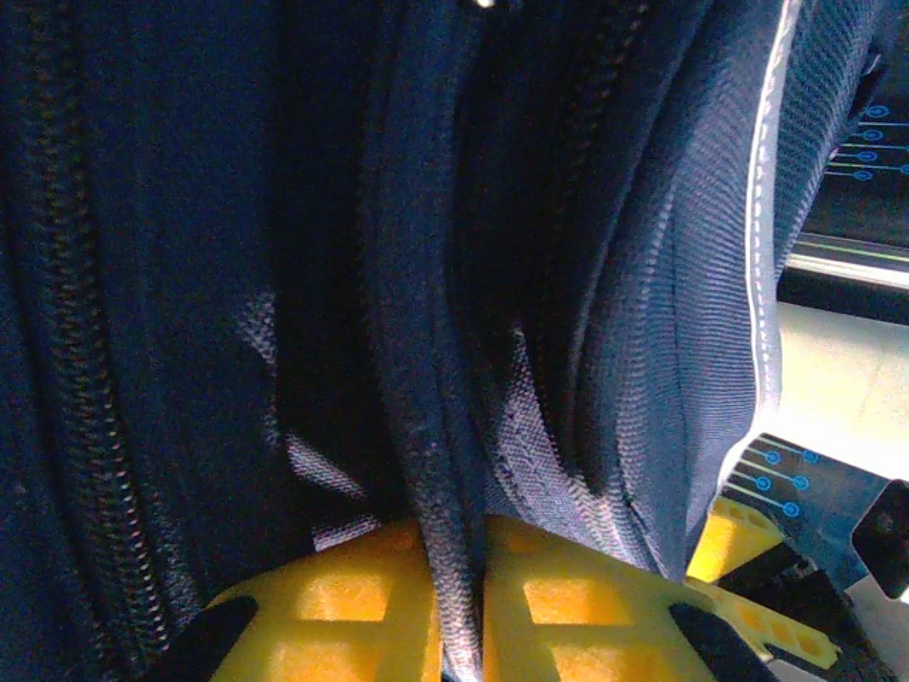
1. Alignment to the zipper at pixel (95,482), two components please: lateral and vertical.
left: 5.2 cm; up: 1.9 cm
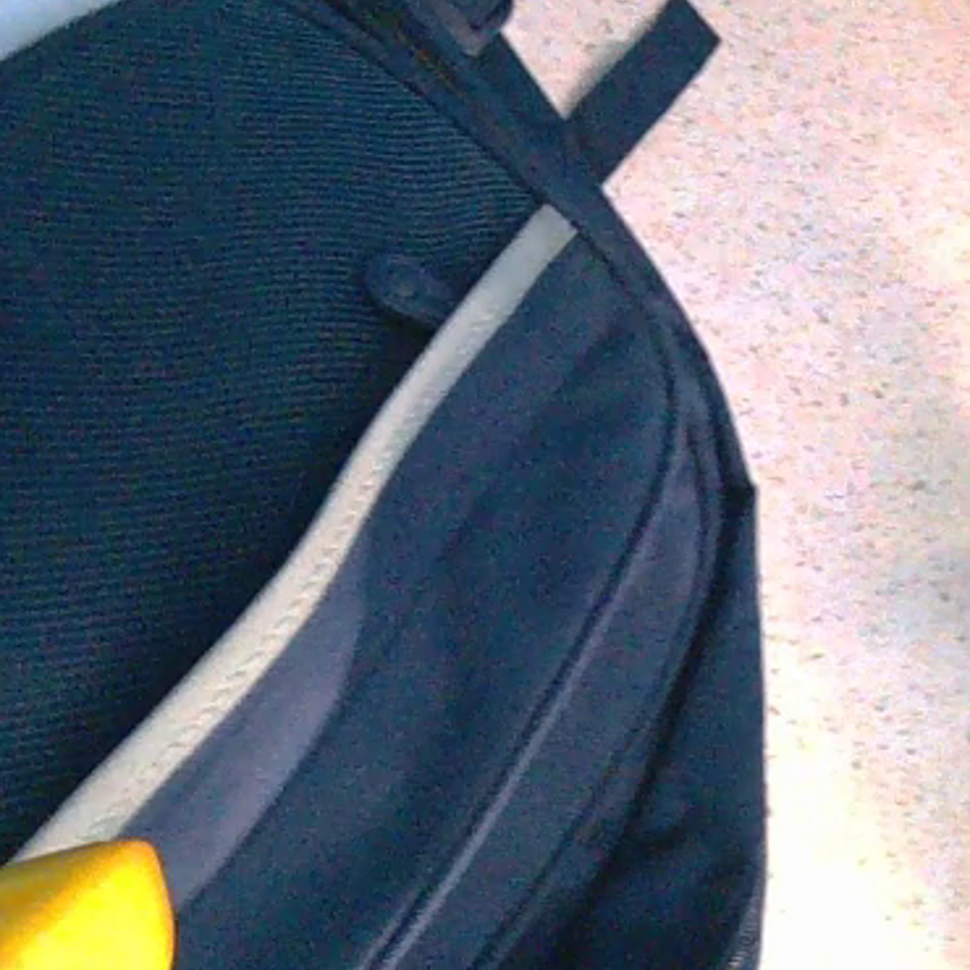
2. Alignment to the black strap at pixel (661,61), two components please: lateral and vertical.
right: 2.9 cm; up: 5.7 cm
